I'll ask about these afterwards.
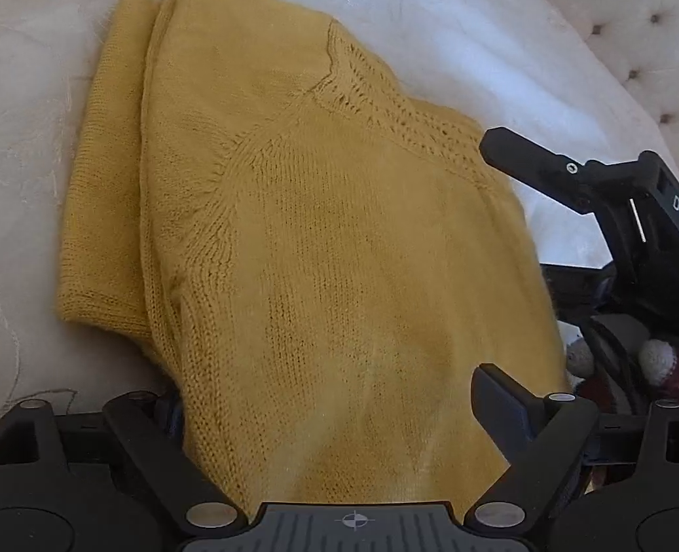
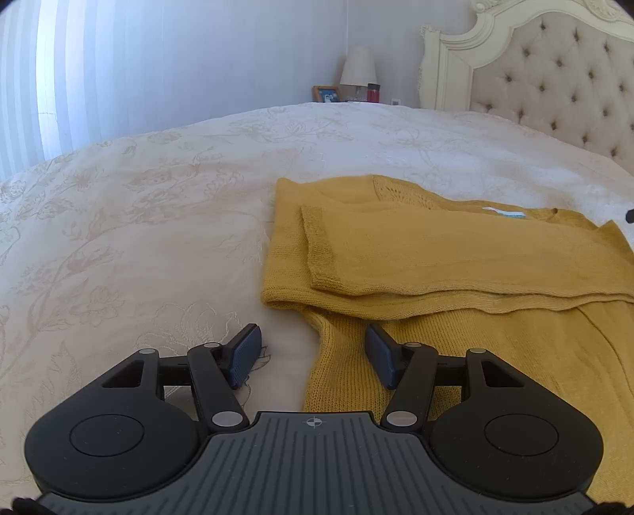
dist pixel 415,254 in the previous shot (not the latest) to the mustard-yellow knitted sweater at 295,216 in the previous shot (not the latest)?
2.0 inches

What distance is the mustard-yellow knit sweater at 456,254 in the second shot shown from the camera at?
7.3 inches

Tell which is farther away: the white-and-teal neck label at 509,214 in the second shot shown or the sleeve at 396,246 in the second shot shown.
the white-and-teal neck label

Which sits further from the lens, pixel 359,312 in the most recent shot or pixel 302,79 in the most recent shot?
pixel 302,79 in the most recent shot

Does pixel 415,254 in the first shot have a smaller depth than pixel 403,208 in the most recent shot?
yep

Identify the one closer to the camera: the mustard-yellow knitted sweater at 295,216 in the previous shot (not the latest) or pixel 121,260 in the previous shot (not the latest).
pixel 121,260 in the previous shot (not the latest)

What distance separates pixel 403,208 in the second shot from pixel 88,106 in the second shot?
47.2 inches

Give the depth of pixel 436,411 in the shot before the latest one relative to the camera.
6.0 inches

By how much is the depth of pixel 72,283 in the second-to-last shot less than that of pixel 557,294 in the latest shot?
1.9 inches

